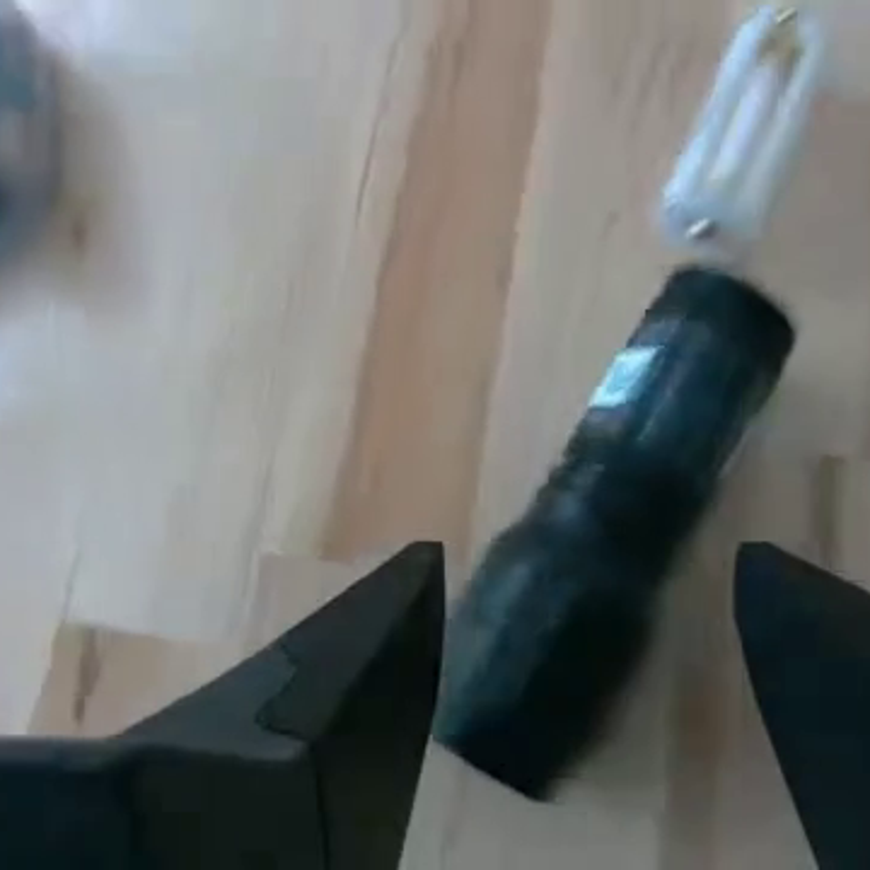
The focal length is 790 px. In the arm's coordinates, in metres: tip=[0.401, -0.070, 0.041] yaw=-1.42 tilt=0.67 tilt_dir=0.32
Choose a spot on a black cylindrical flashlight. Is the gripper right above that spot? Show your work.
Black cylindrical flashlight: pixel (634, 513)
Spot straight below the gripper: (592, 587)
Error right in the image ≈ 0.008 m
Error up in the image ≈ 0.012 m
Image right, in the arm's axes = (cos(yaw), sin(yaw)) = (cos(-1.42), sin(-1.42)) = (0.150, -0.989)
Image up, in the arm's axes = (-sin(yaw), cos(yaw)) = (0.989, 0.150)
Move = error right · image right + error up · image up = 0.008 · (0.150, -0.989) + 0.012 · (0.989, 0.150) = (0.013, -0.006) m
New position = tip + move = (0.401, -0.070) + (0.013, -0.006) = (0.414, -0.076) m
Length of the move = √(0.013² + (-0.006)²) = 0.014 m
Lined up (within 0.02 m)? 0.014 < 0.02, so yes
